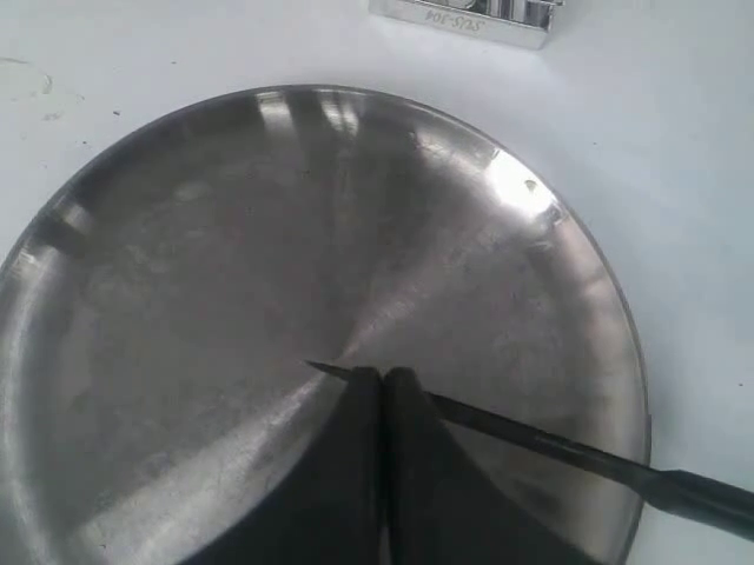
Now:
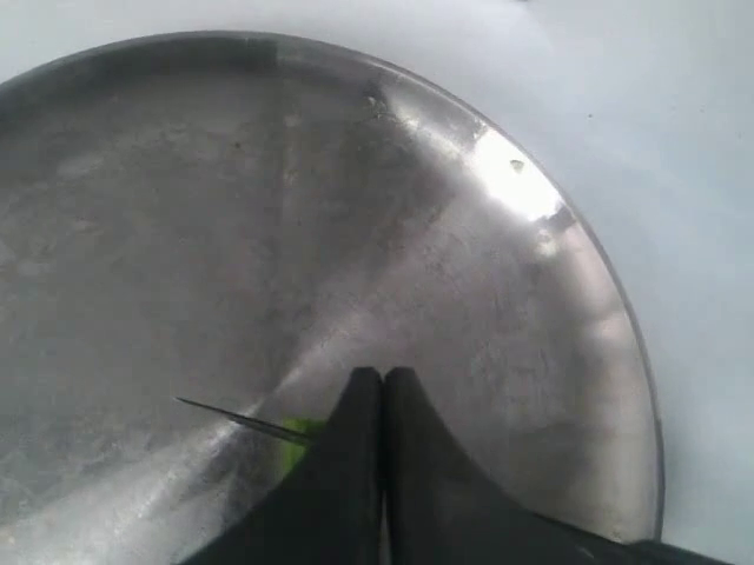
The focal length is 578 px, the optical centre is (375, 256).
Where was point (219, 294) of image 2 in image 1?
[295, 286]
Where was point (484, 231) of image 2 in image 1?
[502, 237]
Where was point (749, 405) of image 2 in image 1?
[730, 379]
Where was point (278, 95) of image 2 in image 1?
[337, 134]
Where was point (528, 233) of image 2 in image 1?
[536, 235]
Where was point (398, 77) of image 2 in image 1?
[432, 116]
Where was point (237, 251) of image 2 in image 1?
[308, 254]
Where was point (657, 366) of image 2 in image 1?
[650, 346]
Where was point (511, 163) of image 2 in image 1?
[526, 182]
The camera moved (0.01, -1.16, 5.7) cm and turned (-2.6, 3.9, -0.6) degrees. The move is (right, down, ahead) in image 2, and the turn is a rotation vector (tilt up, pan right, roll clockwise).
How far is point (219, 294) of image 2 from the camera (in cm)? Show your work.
Match in image 1: (295, 286)
Lens distortion: small
With the camera's turn undone = (295, 286) rotated by (2.6, -3.9, 0.6) degrees = (254, 259)
Parallax in x = 254 - 219 = 35 px
Pixels from centre = 254 - 375 = -121 px
Depth = (focal length · move right - pixels from centre · move ahead) / parallax = (578 · 0.01 - (-121) · 5.7) / 35 = (5.78 - (-689.7)) / 35 = 695.48 / 35 = 19.9 cm
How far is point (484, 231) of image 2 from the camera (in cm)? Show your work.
Match in image 1: (502, 237)
Lens distortion: small
With the camera's turn undone = (502, 237) rotated by (2.6, -3.9, 0.6) degrees = (462, 212)
Parallax in x = 462 - 484 = -22 px
Pixels from centre = 462 - 375 = 87 px
Depth = (focal length · move right - pixels from centre · move ahead) / parallax = (578 · 0.01 - 87 · 5.7) / (-22) = (5.78 - 495.9) / (-22) = -490.12 / (-22) = 22.3 cm
